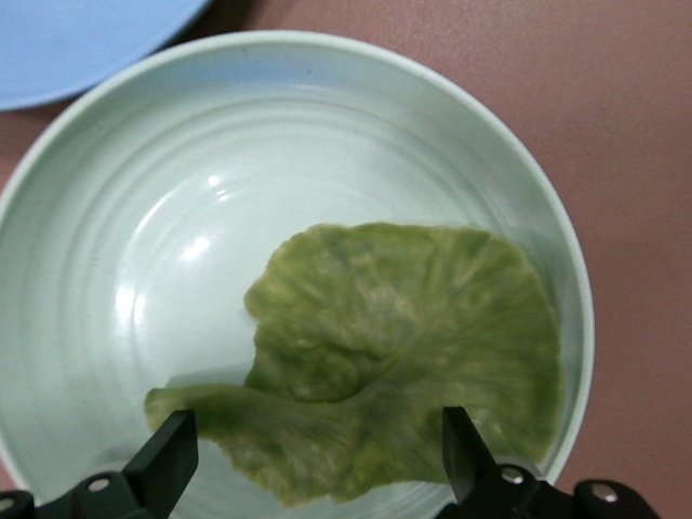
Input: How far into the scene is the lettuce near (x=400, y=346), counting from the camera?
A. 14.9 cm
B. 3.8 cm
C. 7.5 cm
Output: A.
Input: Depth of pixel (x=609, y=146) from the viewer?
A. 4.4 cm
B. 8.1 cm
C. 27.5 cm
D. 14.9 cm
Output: D.
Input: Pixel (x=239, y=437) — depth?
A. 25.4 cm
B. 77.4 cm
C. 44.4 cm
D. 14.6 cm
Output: D.
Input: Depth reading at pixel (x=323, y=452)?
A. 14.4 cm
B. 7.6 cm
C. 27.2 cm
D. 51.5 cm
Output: A.
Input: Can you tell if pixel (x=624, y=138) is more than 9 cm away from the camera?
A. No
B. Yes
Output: B.
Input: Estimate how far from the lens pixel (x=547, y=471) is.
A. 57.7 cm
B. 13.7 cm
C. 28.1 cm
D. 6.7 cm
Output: B.
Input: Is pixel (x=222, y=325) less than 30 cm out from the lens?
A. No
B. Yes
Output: B.
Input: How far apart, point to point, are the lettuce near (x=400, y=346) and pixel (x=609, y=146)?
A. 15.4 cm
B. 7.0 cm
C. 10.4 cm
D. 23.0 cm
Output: C.
